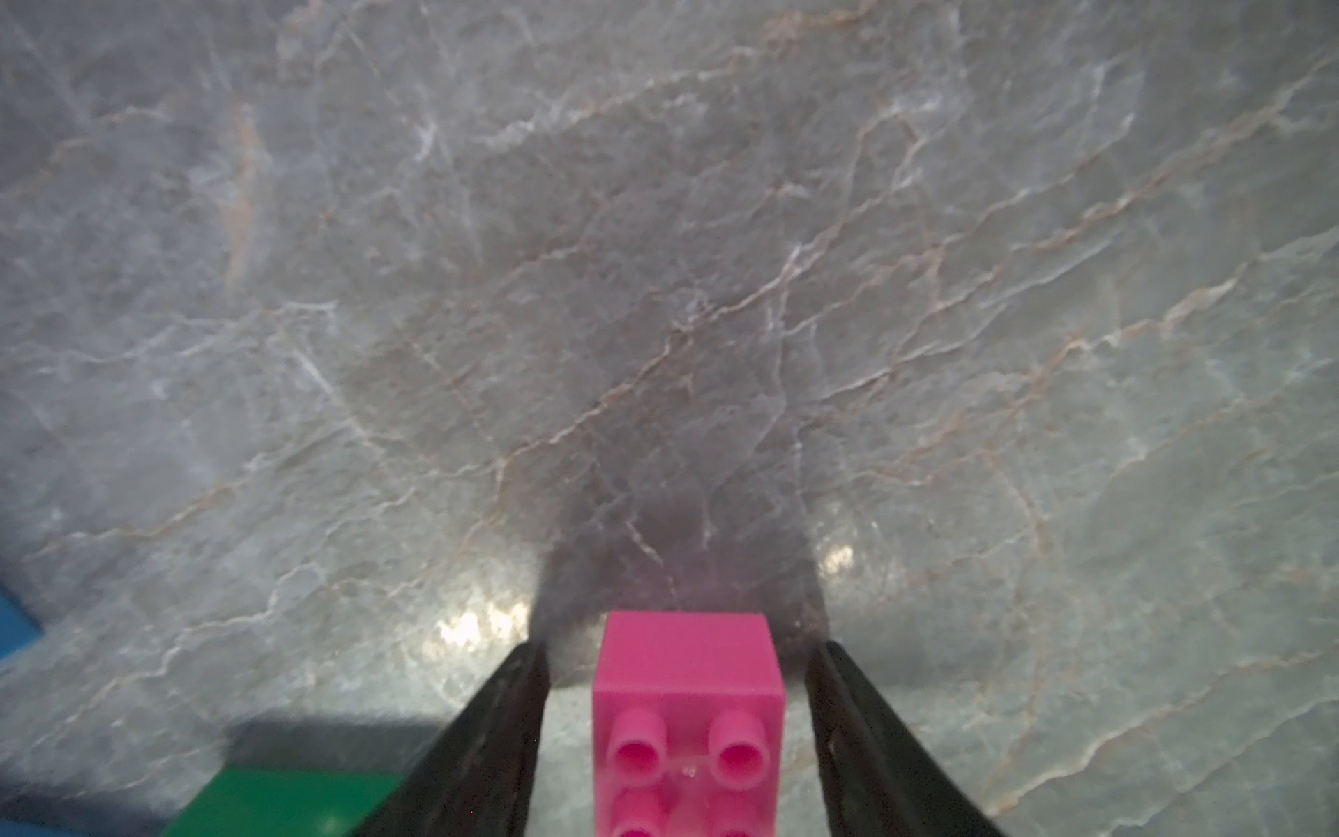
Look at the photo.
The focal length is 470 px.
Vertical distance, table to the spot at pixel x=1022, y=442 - 0.0 cm
